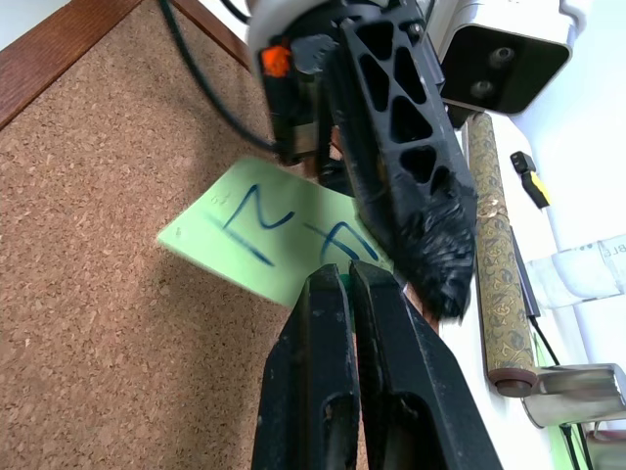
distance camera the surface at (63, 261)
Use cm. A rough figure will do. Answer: 13 cm
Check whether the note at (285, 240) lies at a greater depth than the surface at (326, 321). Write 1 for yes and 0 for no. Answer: 1
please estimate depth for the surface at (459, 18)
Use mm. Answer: 122 mm
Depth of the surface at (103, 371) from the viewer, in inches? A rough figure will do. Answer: 5 in
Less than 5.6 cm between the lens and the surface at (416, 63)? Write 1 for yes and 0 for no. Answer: 0
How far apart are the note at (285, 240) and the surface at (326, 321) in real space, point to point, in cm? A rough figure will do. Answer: 6 cm
